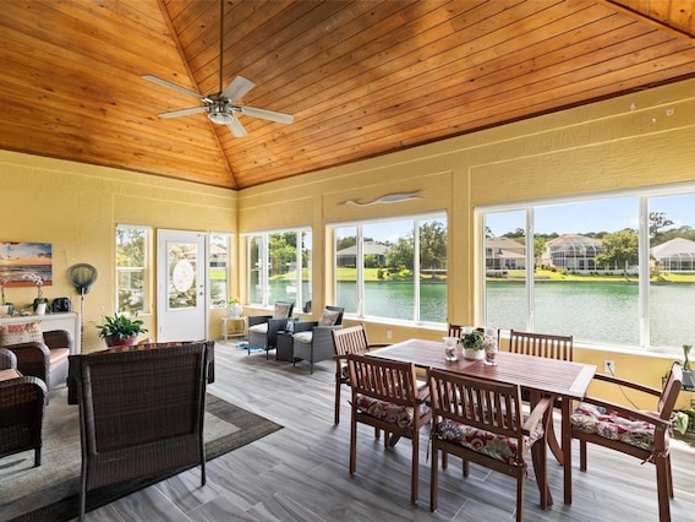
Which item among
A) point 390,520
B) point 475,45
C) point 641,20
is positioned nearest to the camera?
point 390,520

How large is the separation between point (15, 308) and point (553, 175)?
7.29 metres

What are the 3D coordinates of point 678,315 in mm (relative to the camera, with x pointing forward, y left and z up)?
(3166, -3192, -523)

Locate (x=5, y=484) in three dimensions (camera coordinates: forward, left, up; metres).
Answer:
(2.48, 2.32, -1.52)

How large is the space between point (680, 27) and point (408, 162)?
119 inches

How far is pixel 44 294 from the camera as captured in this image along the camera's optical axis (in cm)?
538

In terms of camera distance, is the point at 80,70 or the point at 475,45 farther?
the point at 80,70

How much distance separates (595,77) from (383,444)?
3975 millimetres

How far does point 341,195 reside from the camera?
588 centimetres

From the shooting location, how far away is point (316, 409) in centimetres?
366

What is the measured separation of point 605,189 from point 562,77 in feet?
3.97

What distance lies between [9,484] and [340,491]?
7.43 feet

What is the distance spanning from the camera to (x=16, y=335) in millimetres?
4056

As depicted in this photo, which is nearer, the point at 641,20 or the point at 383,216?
the point at 641,20

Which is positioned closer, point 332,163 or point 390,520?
point 390,520

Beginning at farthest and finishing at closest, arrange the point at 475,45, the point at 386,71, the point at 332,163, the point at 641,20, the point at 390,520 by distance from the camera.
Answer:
the point at 332,163
the point at 386,71
the point at 475,45
the point at 641,20
the point at 390,520

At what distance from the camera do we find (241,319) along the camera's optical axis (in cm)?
733

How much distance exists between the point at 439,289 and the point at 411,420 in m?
2.78

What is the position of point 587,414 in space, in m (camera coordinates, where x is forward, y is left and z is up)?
(2.22, -1.61, -1.02)

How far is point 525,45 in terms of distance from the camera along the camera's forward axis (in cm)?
322

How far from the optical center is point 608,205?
3.54 metres

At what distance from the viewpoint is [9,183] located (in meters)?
5.14

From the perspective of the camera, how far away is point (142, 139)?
589 centimetres
